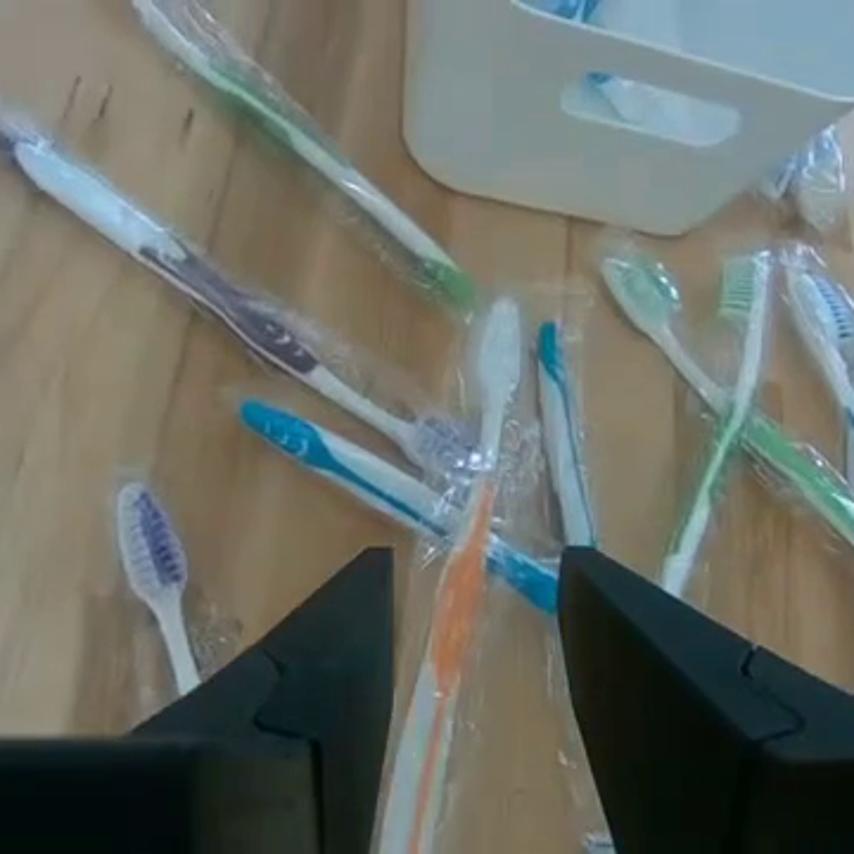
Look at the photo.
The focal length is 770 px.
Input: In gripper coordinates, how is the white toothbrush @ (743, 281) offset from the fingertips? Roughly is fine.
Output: right by 11 cm, up by 1 cm, forward by 19 cm
